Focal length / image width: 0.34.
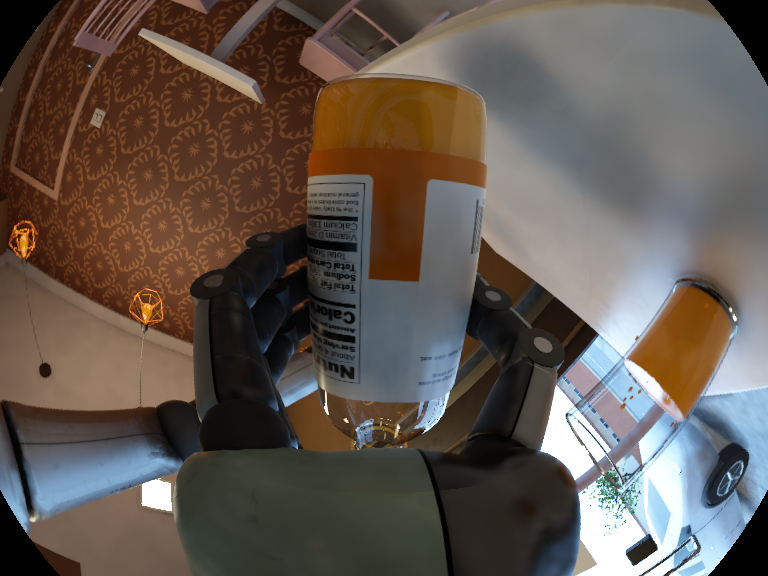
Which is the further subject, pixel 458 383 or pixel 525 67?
pixel 458 383

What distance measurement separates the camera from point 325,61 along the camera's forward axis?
0.815 metres

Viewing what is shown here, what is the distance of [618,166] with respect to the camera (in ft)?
0.270

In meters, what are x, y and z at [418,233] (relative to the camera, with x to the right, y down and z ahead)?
(0.012, -0.018, 0.086)

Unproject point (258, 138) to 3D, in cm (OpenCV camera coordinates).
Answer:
(-84.8, -101.0, 142.5)

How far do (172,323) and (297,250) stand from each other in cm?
261.0

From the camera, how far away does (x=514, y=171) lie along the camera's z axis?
189mm

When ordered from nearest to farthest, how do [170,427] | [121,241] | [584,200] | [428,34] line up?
[428,34] < [584,200] < [170,427] < [121,241]

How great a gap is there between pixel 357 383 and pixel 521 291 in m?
1.070

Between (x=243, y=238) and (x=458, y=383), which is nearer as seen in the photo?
(x=458, y=383)

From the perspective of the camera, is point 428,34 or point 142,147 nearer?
point 428,34

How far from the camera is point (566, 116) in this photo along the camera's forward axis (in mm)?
85

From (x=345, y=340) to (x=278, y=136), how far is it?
1.866m

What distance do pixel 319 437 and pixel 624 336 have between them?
1.850 m

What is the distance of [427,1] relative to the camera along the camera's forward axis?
58.9cm

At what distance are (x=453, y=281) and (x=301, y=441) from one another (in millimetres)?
2159

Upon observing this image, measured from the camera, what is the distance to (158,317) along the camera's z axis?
1.754 meters

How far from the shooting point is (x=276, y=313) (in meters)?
0.103

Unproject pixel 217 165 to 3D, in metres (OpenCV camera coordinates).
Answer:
(-1.143, -0.841, 1.404)

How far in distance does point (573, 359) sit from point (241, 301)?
1.058 meters

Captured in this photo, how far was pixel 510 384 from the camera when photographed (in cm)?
7.3

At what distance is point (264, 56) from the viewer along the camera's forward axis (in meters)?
1.101

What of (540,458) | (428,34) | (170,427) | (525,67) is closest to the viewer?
(540,458)
